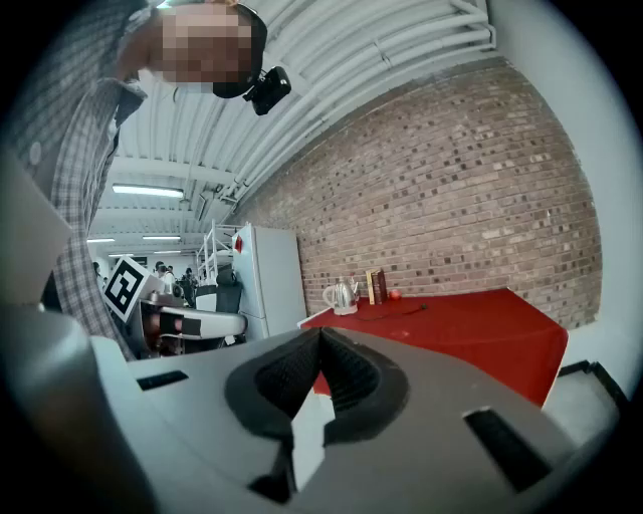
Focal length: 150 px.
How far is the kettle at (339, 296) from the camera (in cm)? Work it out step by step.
True size ~ 20.9 cm
Edges: (323, 296), (355, 296)
Size in pixels = 355 - 323 = 32 px
Distance from the camera = focal length * true size / size in pixels = 150 * 20.9 / 32 = 98.0 cm
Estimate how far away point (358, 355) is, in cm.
6.6
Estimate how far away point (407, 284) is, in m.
1.00
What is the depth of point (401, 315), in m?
0.71
